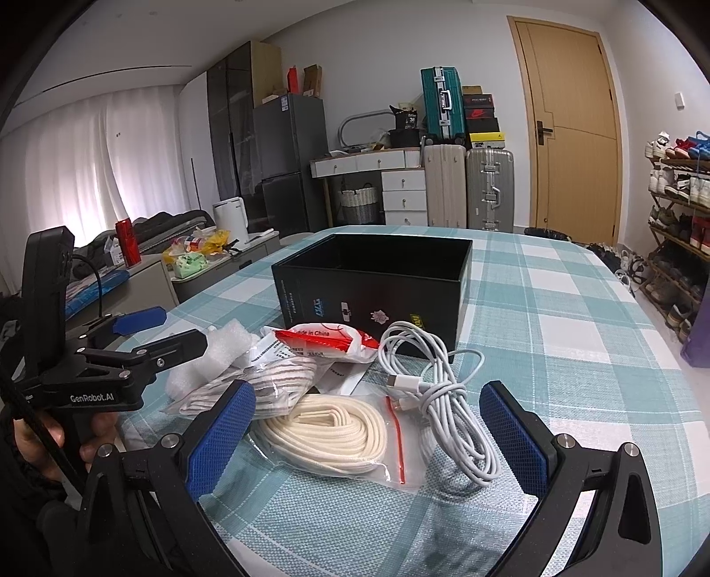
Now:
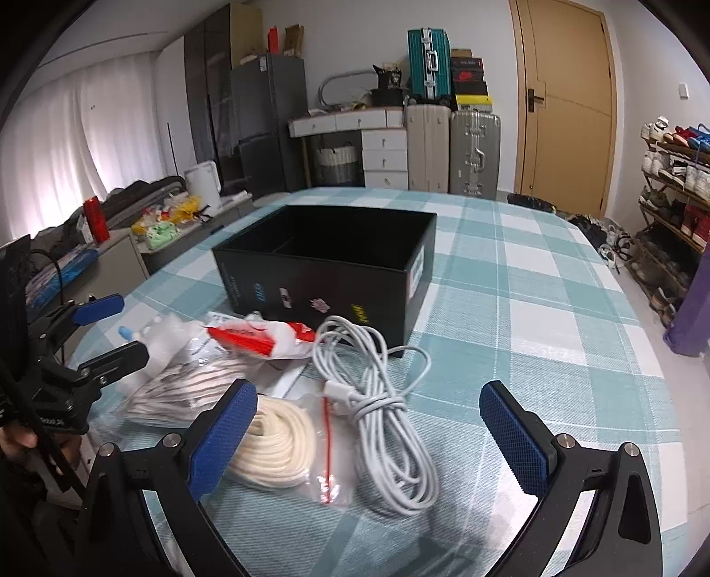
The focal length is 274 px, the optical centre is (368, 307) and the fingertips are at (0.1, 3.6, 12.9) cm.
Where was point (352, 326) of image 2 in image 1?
[416, 329]
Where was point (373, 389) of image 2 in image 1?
[440, 378]
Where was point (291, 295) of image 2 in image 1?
[351, 309]
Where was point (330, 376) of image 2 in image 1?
[396, 373]
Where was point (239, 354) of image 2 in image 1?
[311, 354]
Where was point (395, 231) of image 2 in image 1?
[441, 253]
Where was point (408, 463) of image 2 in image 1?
[472, 442]
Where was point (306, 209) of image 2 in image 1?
[353, 237]
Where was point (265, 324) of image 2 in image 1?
[339, 326]
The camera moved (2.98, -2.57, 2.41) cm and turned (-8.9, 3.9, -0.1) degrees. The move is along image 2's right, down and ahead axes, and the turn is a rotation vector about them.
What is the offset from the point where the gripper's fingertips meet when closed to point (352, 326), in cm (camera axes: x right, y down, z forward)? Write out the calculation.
In image 1: (416, 329)
Lens distortion: small
Corrected for the turn = (416, 329) rotated by (8.9, -3.9, 0.1) degrees = (397, 286)
Shift in x = 397 − 352 = 45 px
Pixels from centre = 397 − 368 = 29 px
Depth = (focal length × move right − pixels from centre × move ahead) / shift = (274 × 2.98 − 29 × 2.41) / 45 = (816.52 − 69.89) / 45 = 746.63 / 45 = 16.6 cm
Right of the camera = (x − centre x) × depth / focal length = (352 − 368) × 16.6 / 274 = -1.0 cm
Down from the camera = (y − centre y) × depth / focal length = (326 − 307) × 16.6 / 274 = 1.2 cm
From the fingertips = (right, down, depth) − fingertips = (-1.0, 1.2, 16.6) − (0.1, 3.6, 12.9) = (-1.1, -2.4, 3.7) cm
Between the fingers? no
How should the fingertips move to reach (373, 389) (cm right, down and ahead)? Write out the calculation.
In image 1: (440, 378)
Lens distortion: small
Corrected for the turn = (440, 378) rotated by (8.9, -3.9, 0.1) degrees = (419, 333)
Shift in y = 333 − 389 = -56 px
Pixels from centre = 333 − 307 = 26 px
Depth = (focal length × move down − pixels from centre × move ahead) / shift = (274 × (-2.57) − 26 × 2.41) / (-56) = (-704.18 − 62.66) / (-56) = -766.84 / (-56) = 13.7 cm
Right of the camera ≈ 0.3 cm
Down from the camera ≈ 4.3 cm
From the fingertips = (right, down, depth) − fingertips = (0.3, 4.3, 13.7) − (0.1, 3.6, 12.9) = (0.2, 0.7, 0.8) cm
Between the fingers? maybe
